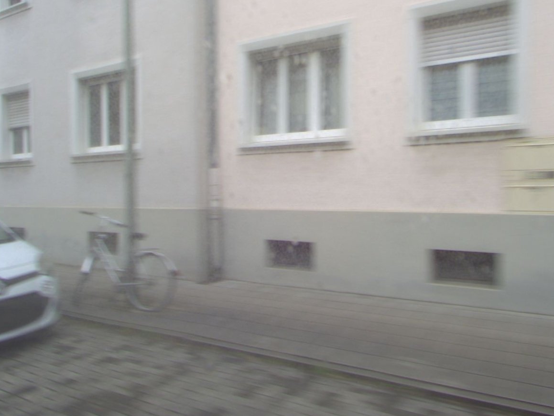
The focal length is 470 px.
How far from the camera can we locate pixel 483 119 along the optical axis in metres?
5.65

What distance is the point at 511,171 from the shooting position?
209 inches

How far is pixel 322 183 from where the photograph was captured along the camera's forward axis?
659 centimetres

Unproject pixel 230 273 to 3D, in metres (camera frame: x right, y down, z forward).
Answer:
(-0.73, 0.98, 7.41)

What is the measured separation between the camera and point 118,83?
892 cm

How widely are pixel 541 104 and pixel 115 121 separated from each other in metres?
7.17

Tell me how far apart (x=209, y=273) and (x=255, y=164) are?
5.95ft

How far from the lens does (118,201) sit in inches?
327

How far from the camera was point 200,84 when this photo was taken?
730cm

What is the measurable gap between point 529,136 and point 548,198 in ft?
2.29

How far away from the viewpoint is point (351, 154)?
6366 mm

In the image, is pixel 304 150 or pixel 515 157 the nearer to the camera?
pixel 515 157

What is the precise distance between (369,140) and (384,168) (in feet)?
1.33

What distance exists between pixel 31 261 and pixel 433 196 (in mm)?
4609

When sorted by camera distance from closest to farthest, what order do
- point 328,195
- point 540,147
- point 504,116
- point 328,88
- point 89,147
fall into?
point 540,147 → point 504,116 → point 328,195 → point 328,88 → point 89,147

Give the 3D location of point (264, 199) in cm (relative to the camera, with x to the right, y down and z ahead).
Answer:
(-18, -12, 712)

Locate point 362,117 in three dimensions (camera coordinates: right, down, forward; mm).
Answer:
(1148, -1163, 6242)

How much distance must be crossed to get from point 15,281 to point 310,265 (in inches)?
150

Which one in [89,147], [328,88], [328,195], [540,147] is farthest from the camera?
[89,147]

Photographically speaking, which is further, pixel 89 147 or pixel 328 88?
pixel 89 147

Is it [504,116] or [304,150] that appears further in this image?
[304,150]

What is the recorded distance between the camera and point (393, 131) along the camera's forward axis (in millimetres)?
6024

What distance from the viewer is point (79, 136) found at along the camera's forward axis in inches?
351
